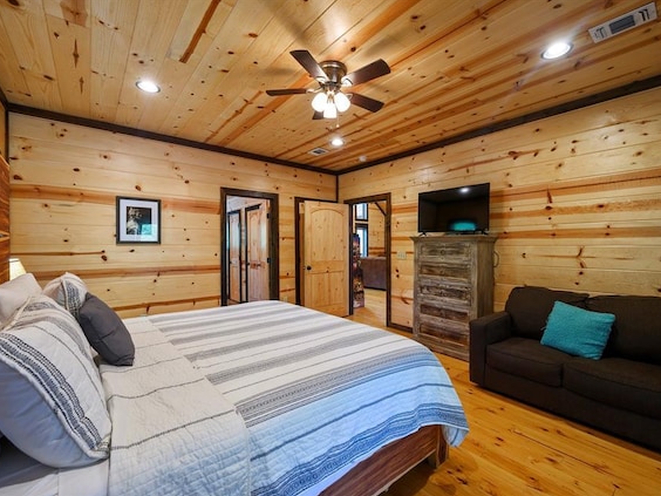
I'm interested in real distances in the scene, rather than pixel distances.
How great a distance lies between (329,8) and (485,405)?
3.10 metres

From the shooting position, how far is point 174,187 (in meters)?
3.88

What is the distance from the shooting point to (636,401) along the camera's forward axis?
1.97 m

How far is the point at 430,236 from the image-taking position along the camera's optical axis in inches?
147

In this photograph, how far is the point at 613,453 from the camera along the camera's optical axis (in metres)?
1.96

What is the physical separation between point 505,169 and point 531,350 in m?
1.99

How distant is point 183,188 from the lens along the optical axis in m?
3.94

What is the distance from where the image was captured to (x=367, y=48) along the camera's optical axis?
2.04 meters

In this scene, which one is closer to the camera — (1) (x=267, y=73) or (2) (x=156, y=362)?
(2) (x=156, y=362)

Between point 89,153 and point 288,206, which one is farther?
point 288,206

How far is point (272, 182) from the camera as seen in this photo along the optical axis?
4.77 m

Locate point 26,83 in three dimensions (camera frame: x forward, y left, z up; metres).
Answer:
(2.56, 2.55, 1.37)

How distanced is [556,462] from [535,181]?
2569mm

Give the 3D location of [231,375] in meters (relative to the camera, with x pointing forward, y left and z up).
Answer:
(1.43, 0.46, -0.60)

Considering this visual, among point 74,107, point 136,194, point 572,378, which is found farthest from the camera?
point 136,194

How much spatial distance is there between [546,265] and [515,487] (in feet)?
7.21

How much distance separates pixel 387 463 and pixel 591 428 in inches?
69.9

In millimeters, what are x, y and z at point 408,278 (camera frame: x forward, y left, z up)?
(4484, -1155, -449)

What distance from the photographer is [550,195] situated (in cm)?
311

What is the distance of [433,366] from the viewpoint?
1.77 metres

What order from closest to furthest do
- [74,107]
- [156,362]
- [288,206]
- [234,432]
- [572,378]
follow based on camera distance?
[234,432] < [156,362] < [572,378] < [74,107] < [288,206]

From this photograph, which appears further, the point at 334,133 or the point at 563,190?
the point at 334,133

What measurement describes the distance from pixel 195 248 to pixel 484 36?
3.75 metres
